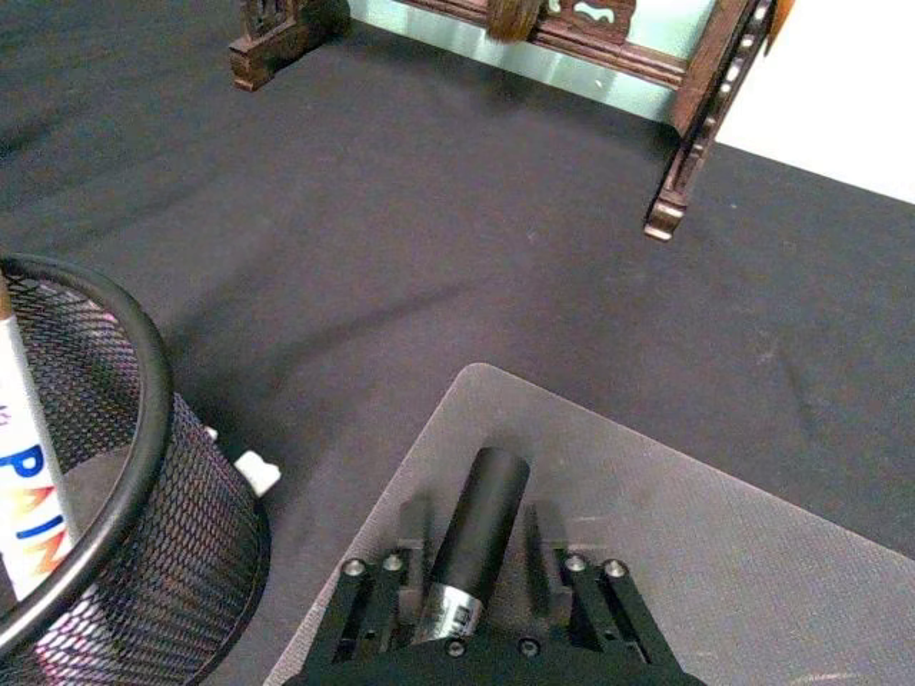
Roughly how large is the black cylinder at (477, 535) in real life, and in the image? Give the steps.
Real span: about 4.4 cm
Edge pixels: (460, 588), (505, 451)
Span in pixels = sqrt((505 - 460)^2 + (588 - 451)^2) = 144 px
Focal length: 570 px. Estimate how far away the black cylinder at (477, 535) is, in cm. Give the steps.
Depth = focal length * real span / span in pixels = 570 * 4.4 / 144 = 17.4 cm
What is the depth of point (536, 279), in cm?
25.3
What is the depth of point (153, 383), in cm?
10.4
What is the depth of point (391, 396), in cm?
21.4
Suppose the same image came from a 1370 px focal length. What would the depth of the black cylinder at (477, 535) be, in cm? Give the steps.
Depth = focal length * real span / span in pixels = 1370 * 4.4 / 144 = 41.9 cm
